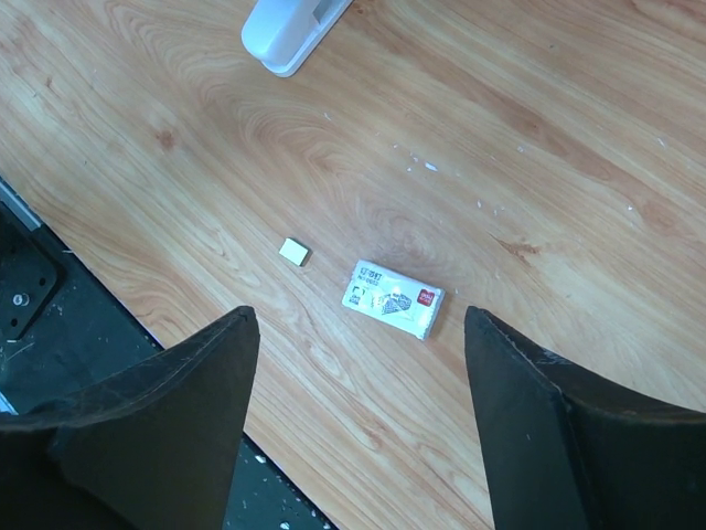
Query: Camera-to-spot at (396,145) range (centimetres)?
Result: 30.2 centimeters
Query: What distance separates the spot at (175,507) from the camera (centimetres)?
Result: 8.5 centimeters
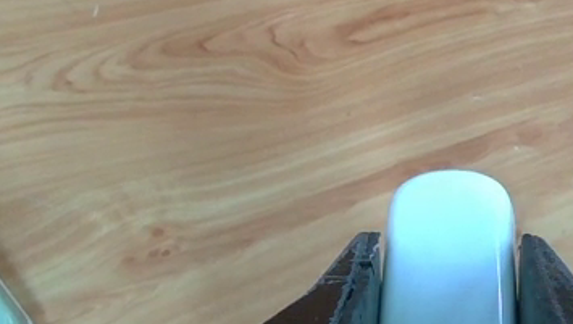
Query: Camera-to-spot at (0,174) range (centimetres)?
Result: 37.6 centimeters
Query: What distance separates the spot at (191,237) from the camera (centimetres)?
Result: 37.5 centimeters
